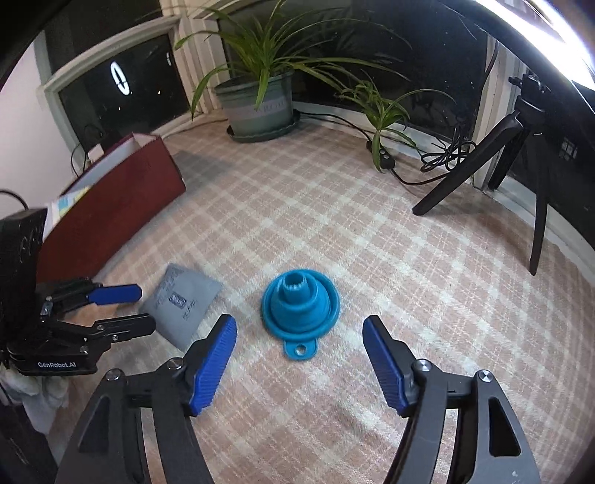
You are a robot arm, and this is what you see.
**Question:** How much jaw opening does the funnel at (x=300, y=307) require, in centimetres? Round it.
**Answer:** ~6 centimetres

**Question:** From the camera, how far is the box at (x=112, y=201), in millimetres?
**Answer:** ~220 millimetres

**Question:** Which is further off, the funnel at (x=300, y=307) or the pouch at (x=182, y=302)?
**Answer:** the pouch

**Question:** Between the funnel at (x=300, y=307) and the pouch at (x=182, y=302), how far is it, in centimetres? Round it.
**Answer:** ~11 centimetres

